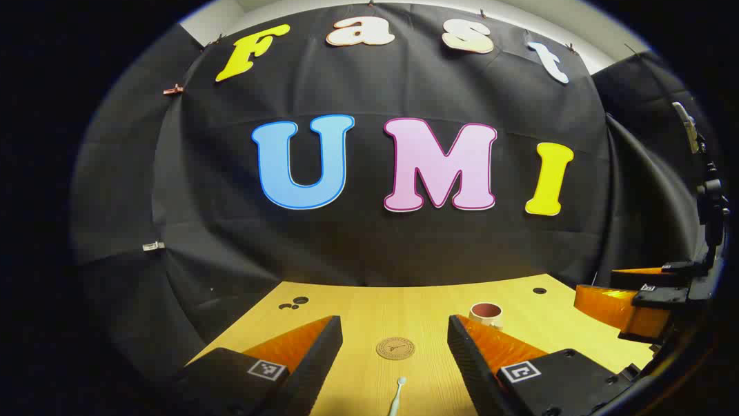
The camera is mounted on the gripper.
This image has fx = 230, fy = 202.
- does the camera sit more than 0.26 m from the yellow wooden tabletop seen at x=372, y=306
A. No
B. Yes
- B
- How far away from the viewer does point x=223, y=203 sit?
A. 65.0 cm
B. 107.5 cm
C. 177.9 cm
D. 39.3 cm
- A
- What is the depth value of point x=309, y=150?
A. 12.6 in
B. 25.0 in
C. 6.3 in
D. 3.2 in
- B
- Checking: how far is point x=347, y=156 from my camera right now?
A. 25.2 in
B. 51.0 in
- A
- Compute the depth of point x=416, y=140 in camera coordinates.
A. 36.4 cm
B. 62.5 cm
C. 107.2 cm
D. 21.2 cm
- B
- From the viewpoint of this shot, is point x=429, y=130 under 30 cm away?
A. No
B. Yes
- A
